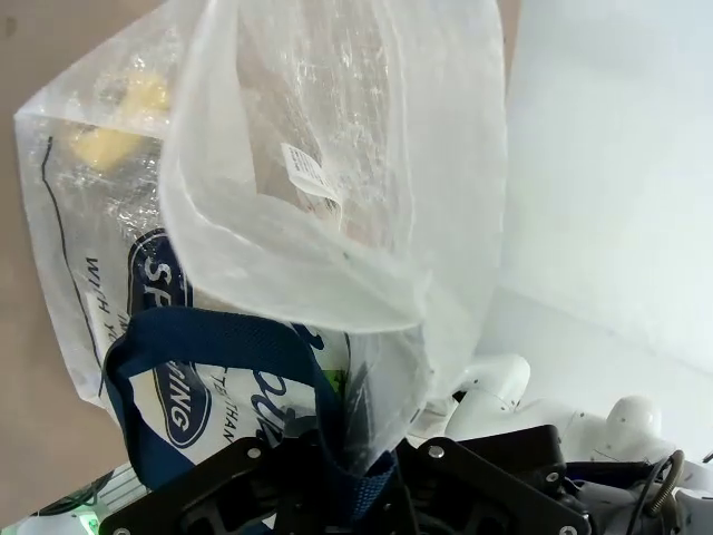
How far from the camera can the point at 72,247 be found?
0.242 m

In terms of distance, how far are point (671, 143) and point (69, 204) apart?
1138 millimetres

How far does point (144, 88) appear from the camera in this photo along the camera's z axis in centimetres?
24.0

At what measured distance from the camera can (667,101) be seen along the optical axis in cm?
68.8

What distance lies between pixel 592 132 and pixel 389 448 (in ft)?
3.471

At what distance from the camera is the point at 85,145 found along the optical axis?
0.224 meters

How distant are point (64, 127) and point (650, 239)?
1176mm

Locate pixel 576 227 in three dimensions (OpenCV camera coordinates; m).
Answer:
(0.626, -0.132, 0.980)

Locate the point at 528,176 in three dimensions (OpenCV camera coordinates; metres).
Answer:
(0.501, -0.275, 1.019)

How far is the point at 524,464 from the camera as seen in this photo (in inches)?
5.29

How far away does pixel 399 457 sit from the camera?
3.91 inches

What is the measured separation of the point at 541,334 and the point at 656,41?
90.1cm

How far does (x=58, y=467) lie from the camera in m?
0.273

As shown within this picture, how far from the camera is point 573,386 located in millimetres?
1046

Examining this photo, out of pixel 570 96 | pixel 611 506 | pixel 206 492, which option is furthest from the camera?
pixel 570 96

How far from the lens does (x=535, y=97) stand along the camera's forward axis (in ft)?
2.995

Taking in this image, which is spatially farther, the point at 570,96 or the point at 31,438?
the point at 570,96

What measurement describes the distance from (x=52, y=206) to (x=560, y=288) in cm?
118.1

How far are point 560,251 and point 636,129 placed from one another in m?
0.407

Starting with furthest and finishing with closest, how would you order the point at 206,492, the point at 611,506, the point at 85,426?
the point at 85,426
the point at 611,506
the point at 206,492

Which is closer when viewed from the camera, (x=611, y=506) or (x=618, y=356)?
(x=611, y=506)

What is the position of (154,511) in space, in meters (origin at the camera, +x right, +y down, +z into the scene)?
(-0.042, 0.052, 0.071)
